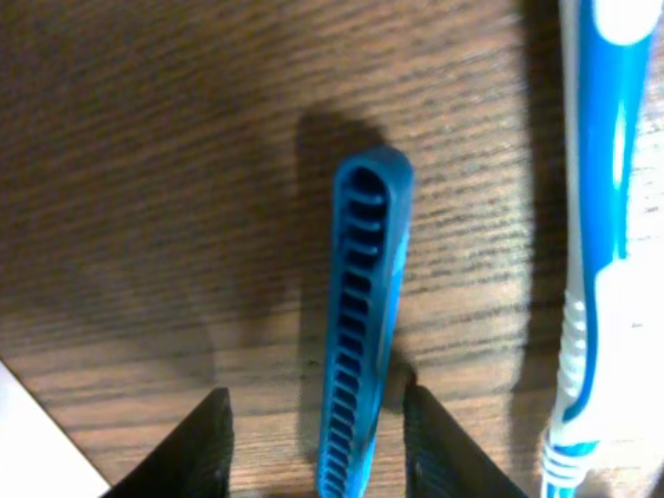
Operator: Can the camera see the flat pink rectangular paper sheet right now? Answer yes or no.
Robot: No.
Operator: Which of the two, the surface at 520,347 or the surface at 430,101, is further from the camera?
Robot: Farther: the surface at 520,347
Operator: What is the true 3D distance from the surface at 242,331 to the surface at 382,372? Measure in mm.
Robot: It comes to 31 mm.
Operator: Check whether the camera can see a blue-and-white toothbrush. Answer yes or no.
Robot: Yes.
